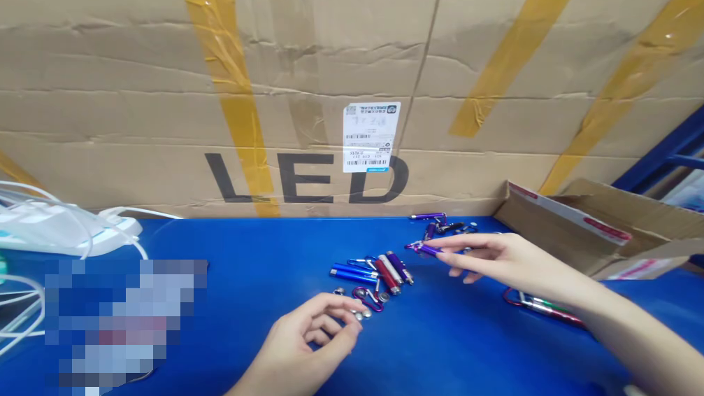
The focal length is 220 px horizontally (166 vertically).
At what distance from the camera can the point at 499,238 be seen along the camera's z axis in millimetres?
224

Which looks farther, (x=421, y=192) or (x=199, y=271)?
(x=421, y=192)

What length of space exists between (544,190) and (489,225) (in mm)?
132

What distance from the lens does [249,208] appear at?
0.41 meters

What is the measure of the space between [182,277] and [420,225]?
410 mm

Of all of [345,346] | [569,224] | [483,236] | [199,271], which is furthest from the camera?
[569,224]

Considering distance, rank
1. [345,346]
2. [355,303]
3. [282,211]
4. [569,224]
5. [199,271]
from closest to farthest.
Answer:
[345,346] < [355,303] < [199,271] < [569,224] < [282,211]

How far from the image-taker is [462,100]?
32.2 cm

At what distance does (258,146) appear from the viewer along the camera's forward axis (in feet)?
1.10

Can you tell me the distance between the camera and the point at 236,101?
29.1 cm

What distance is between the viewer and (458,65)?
0.29m

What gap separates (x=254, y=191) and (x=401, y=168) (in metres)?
0.26

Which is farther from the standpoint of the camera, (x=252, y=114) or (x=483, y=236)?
(x=252, y=114)

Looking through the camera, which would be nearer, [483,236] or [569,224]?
[483,236]

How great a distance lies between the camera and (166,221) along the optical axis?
403mm

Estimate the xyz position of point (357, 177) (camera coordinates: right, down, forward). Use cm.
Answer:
(0.8, -4.4, 39.0)

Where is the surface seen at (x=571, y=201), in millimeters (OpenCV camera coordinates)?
(402, 12, 446)

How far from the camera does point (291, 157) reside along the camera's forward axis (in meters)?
0.35

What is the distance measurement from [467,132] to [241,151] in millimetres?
343

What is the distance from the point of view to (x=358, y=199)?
42.1 cm

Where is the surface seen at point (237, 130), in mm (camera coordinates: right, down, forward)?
(-166, -128, 316)

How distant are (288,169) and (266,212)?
0.428 ft

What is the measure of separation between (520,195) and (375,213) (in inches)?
9.79
